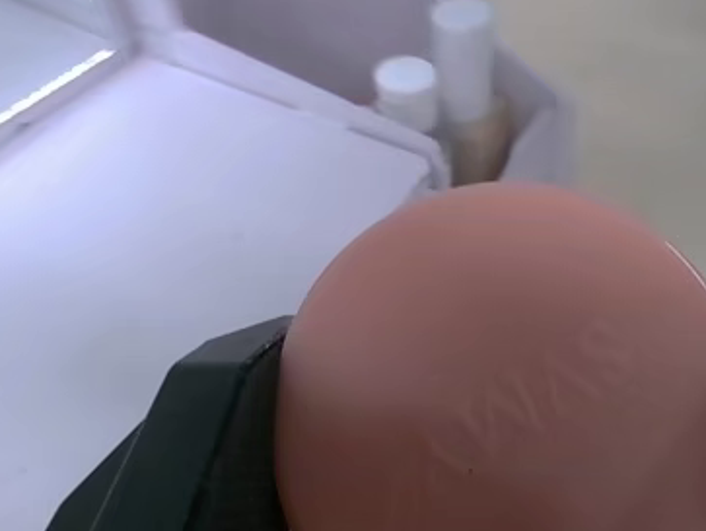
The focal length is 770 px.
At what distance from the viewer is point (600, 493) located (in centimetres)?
7.3

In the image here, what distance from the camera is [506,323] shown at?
0.259ft

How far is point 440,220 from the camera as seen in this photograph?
88 millimetres

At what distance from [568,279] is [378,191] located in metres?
0.15

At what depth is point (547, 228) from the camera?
85 mm

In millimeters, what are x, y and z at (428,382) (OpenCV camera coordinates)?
(8, 12, 77)

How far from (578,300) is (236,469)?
3.8cm

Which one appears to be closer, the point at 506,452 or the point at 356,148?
the point at 506,452

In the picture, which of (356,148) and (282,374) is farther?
(356,148)

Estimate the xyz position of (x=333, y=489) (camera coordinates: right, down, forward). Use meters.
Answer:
(-0.002, 0.022, 0.078)

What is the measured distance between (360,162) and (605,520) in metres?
0.18

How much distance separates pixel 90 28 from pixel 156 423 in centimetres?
25.3

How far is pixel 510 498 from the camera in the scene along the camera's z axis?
74 mm

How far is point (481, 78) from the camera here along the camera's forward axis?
309 millimetres

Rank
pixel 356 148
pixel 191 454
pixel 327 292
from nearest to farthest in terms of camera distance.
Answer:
pixel 191 454, pixel 327 292, pixel 356 148

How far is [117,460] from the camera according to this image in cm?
6.6

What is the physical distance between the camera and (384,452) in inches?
3.02

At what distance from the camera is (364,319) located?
0.08m

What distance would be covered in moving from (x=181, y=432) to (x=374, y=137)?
190 millimetres

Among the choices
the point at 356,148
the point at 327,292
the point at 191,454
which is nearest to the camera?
the point at 191,454

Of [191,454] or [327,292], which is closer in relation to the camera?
[191,454]

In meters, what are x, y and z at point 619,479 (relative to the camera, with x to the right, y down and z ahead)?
(0.026, 0.021, 0.073)
